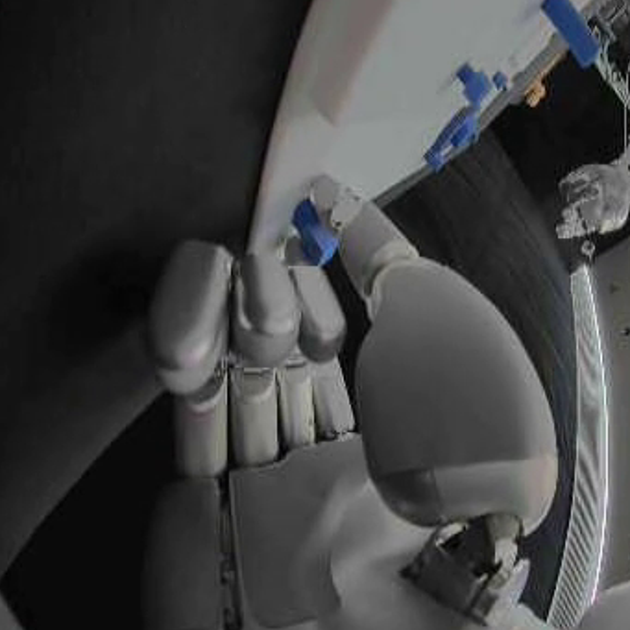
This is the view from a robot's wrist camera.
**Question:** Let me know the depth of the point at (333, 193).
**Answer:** The point at (333, 193) sits about 0.104m away.

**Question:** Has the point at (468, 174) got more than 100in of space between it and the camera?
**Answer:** No.

